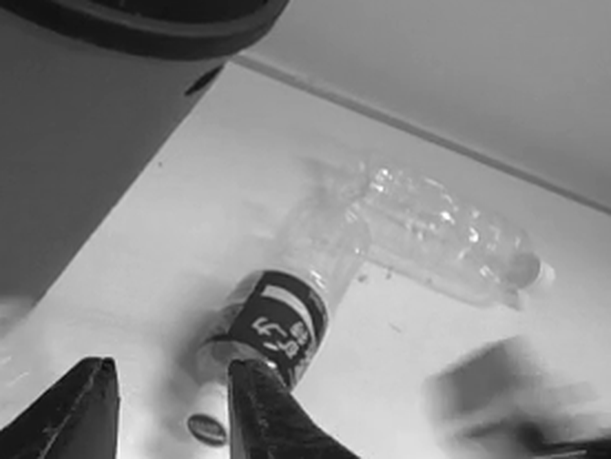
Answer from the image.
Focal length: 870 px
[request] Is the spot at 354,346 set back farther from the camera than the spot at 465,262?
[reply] No
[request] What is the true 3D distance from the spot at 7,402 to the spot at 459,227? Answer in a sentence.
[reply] As the crow flies, the spot at 7,402 to the spot at 459,227 is 41.7 cm.
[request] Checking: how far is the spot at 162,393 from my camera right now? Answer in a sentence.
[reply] The spot at 162,393 has a depth from the camera of 50.2 cm.
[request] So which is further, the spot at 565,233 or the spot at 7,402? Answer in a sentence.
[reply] Comparing the spot at 7,402 and the spot at 565,233, the more distant object is the spot at 565,233.
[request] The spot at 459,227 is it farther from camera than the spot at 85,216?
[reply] Yes
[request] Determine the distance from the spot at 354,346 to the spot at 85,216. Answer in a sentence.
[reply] The spot at 354,346 and the spot at 85,216 are 28.8 cm apart.
